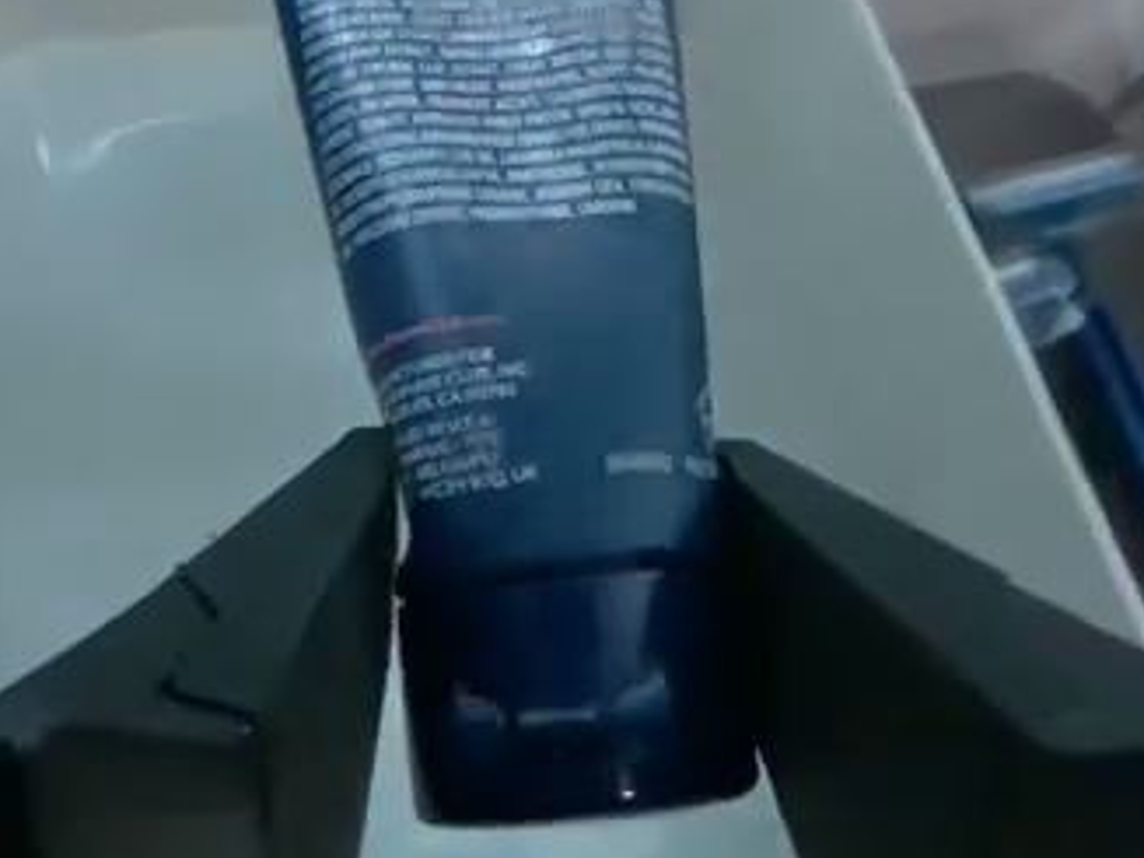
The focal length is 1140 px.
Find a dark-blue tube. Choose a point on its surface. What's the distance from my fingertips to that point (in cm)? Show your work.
Where the fingertips would meet: pixel (555, 482), depth ≈ 11.0 cm
Dark-blue tube: pixel (477, 169), depth ≈ 9.3 cm
Ahead = object depth − fingertip depth = 9.3 − 11.0 = -1.7 cm
Right of the fingertips ≈ -0.8 cm
Down from the fingertips ≈ -2.8 cm
Straight-line distance = √(ahead² + right² + down²) = √((-1.7)² + (-0.8)² + (-2.8)²) = 3.4 cm
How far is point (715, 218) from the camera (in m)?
0.20
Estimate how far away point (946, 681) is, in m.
0.06
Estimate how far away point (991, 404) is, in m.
0.15
